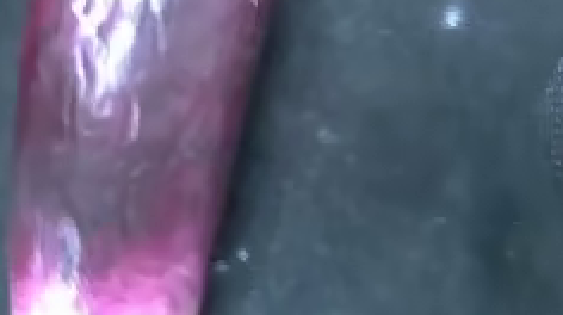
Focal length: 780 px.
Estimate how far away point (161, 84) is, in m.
0.14
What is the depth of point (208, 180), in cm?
14.2
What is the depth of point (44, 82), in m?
0.14
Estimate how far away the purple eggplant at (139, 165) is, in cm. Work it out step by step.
True span ≈ 4.0 cm
Endpoints: (14, 140), (227, 183)
Span in pixels = sqrt((227 - 14)^2 + (183 - 140)^2) = 217 px
Distance from the camera = focal length * true span / span in pixels = 780 * 4.0 / 217 = 14.4 cm
